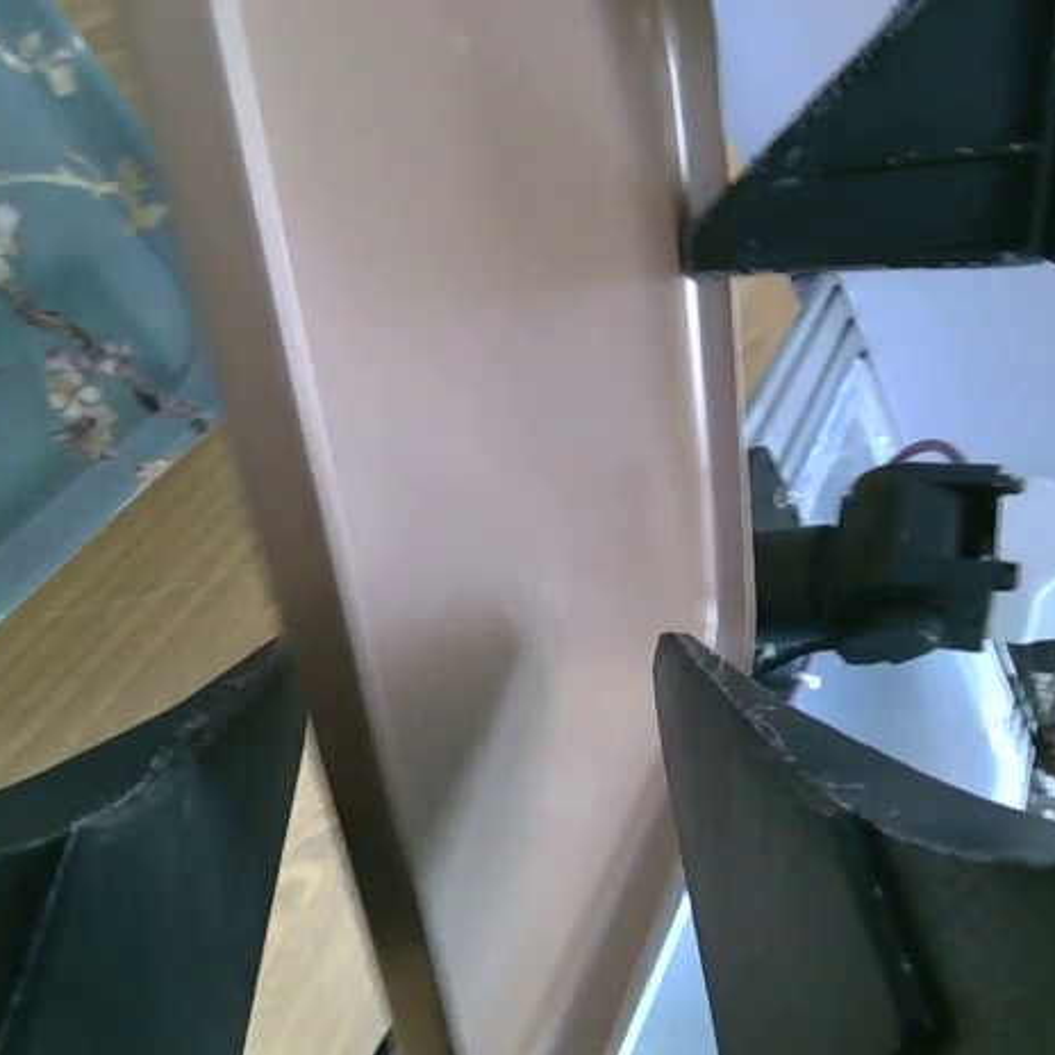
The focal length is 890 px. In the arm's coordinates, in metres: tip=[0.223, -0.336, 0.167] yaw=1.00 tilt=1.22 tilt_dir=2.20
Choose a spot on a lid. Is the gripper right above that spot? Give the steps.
Lid: at (414, 376)
Going straight down, the gripper lands at: (478, 657)
Gap right in the image: about -0.030 m
Gap up in the image: about 0.036 m
Image right, in the arm's axes = (cos(yaw), sin(yaw)) = (cos(1.00), sin(1.00)) = (0.540, 0.841)
Image up, in the arm's axes = (-sin(yaw), cos(yaw)) = (-0.841, 0.540)
Move = gap right * image right + gap up * image up = -0.030 * (0.540, 0.841) + 0.036 * (-0.841, 0.540) = (-0.046, -0.006) m
New position = tip + move = (0.223, -0.336) + (-0.046, -0.006) = (0.177, -0.342) m
Length of the move = sqrt((-0.046)^2 + (-0.006)^2) = 0.046 m
Lined up (within 0.02 m)? 0.046 >= 0.02, so no
